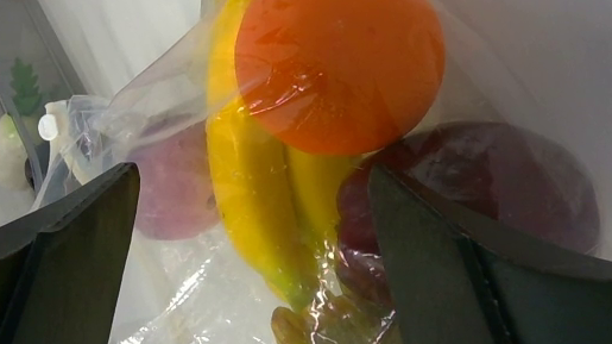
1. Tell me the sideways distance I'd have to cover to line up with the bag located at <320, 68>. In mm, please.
right by 22
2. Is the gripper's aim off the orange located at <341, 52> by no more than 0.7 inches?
no
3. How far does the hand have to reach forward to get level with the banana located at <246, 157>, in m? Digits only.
0.014
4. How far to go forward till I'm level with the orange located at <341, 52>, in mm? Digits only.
29
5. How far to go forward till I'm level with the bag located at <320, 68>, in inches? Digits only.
1.0
